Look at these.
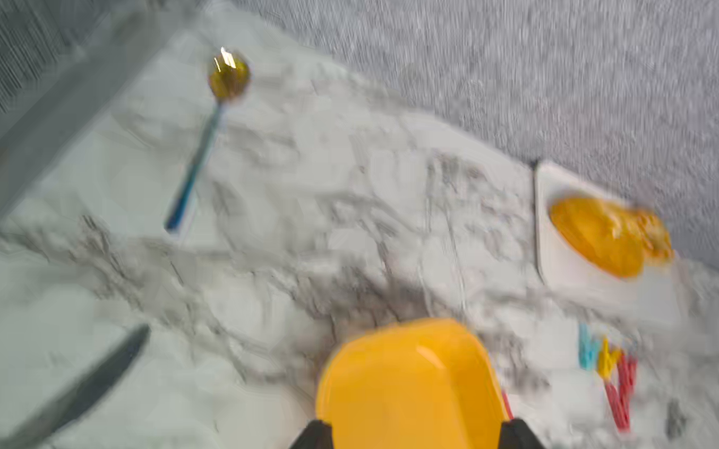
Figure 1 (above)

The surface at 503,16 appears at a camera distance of 43.4 centimetres.
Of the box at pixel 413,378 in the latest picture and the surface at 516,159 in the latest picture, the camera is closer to the box at pixel 413,378 in the latest picture.
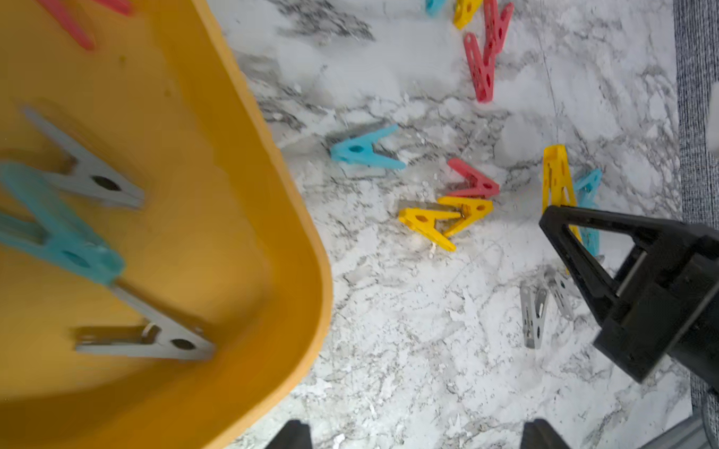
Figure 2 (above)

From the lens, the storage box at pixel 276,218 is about 18.3 centimetres away.
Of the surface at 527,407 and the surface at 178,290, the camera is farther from the surface at 527,407.
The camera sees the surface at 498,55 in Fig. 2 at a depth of 32.1 centimetres.
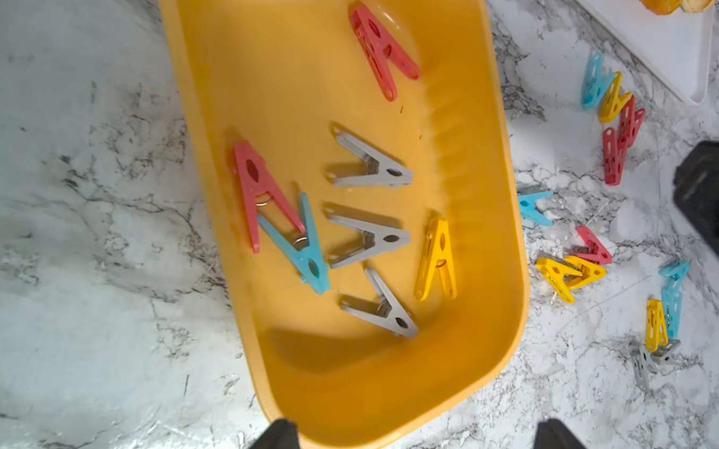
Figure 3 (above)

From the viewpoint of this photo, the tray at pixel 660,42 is 38.6 centimetres away.
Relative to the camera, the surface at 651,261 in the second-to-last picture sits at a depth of 15.2 centimetres.
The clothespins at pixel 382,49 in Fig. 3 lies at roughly 22.9 centimetres from the camera.
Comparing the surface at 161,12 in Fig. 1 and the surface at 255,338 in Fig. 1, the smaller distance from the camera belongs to the surface at 255,338 in Fig. 1.
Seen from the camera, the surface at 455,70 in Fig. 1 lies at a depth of 50.3 centimetres.
